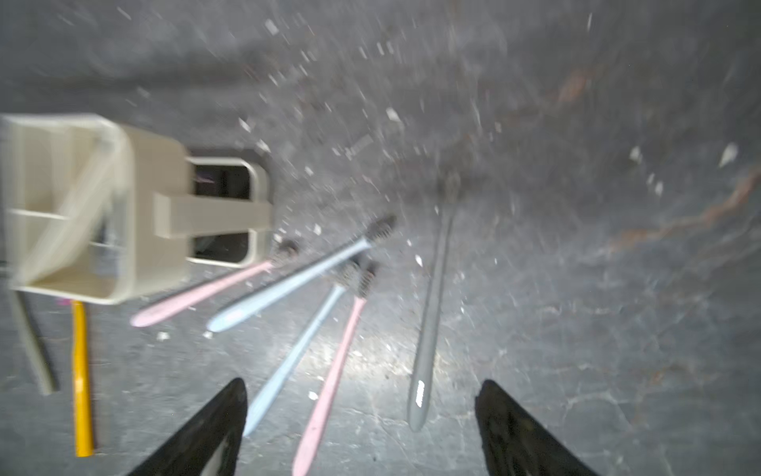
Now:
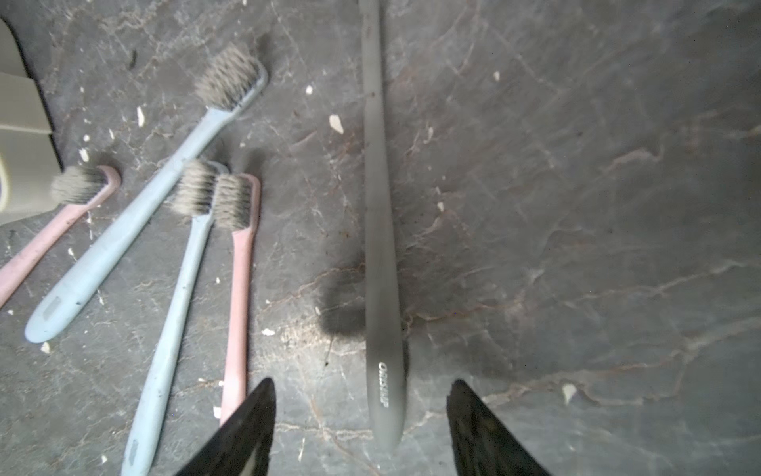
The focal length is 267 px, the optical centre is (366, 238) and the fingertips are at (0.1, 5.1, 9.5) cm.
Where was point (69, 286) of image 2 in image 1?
[247, 304]
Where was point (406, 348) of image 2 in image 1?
[431, 377]
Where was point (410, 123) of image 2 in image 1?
[454, 270]
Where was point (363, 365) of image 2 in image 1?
[408, 382]
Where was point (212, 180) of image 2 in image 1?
[353, 272]
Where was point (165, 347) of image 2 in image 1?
[296, 351]
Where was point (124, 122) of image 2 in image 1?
[307, 229]
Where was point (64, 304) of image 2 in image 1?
[242, 314]
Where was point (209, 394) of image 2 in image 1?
[310, 383]
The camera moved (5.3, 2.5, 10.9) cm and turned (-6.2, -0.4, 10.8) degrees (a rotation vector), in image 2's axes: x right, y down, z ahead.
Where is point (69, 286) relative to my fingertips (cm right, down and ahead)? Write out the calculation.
Match in image 1: (247, 304)
Lens distortion: small
Without the rotation = (247, 304) rotated by (6.2, 0.4, -10.8) degrees = (263, 294)
Shift in x = 263 - 69 = 194 px
Pixels from centre = 263 - 366 = -103 px
Depth = (focal length × move right - pixels from centre × move ahead) / shift = (267 × 5.3 - (-103) × 10.9) / 194 = (1415.1 - (-1122.7)) / 194 = 2537.8 / 194 = 13.1 cm
Right of the camera ≈ -14.6 cm
Down from the camera ≈ 2.2 cm
Offset = (right, down, depth) - fingertips = (-14.6, 2.2, 13.1) - (0.1, 5.1, 9.5) = (-14.7, -2.9, 3.6) cm
Between the fingers? no
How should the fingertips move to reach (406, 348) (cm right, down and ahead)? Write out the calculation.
Match in image 1: (431, 377)
Lens distortion: small, but non-square pixels can throw off triangulation
Depth by eye ≈ 10.9 cm
Right of the camera ≈ 1.6 cm
Down from the camera ≈ 4.2 cm
Offset = (right, down, depth) - fingertips = (1.6, 4.2, 10.9) - (0.1, 5.1, 9.5) = (1.5, -0.9, 1.4) cm
Between the fingers? no
